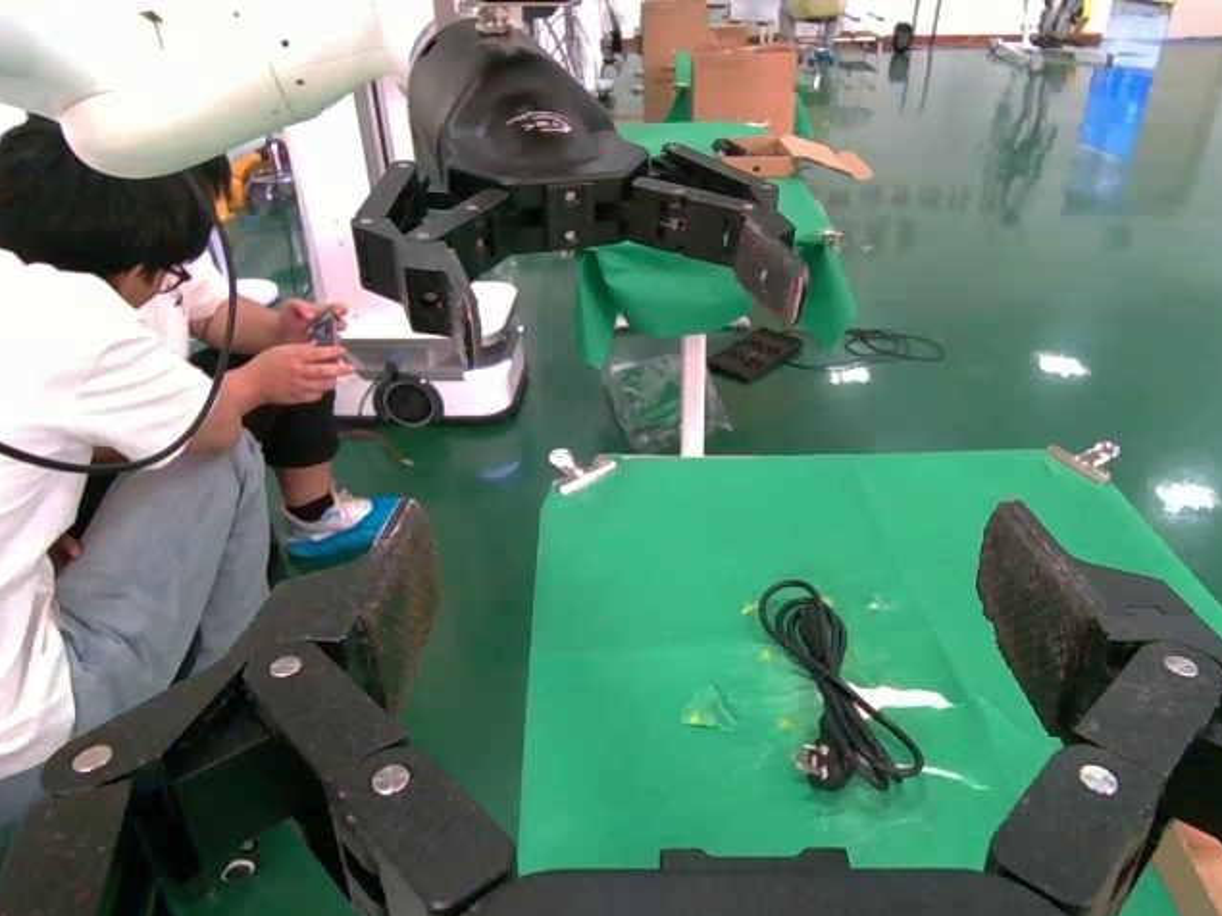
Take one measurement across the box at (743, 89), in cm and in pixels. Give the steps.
Actual size ≈ 31.2 cm
Edges: (695, 89), (795, 89)
Size in the image = 795 - 695 = 100 px
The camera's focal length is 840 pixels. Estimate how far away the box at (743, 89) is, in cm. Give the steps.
Distance from the camera = focal length · actual size / size in the image = 840 · 31.2 / 100 = 262.1 cm
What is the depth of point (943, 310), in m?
2.740
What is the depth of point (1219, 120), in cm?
431.8
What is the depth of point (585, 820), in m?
0.543
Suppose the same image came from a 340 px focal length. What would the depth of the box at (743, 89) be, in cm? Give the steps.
Distance from the camera = focal length · actual size / size in the image = 340 · 31.2 / 100 = 106.1 cm
